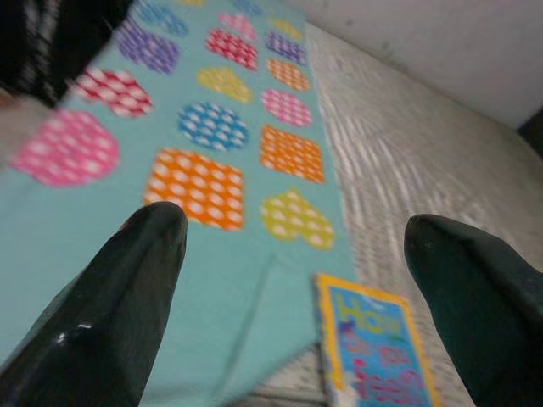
> hey which is further back, the spot at pixel column 226, row 275 or the spot at pixel column 472, row 281
Format: JSON
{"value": "spot at pixel column 226, row 275"}
> What's the z-distance of the spot at pixel column 179, row 50 from the camera, in mm? Format: JSON
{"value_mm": 738}
> I want to know how far the spot at pixel column 249, row 42 is from the camera. (Unit: mm) Format: JSON
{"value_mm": 925}
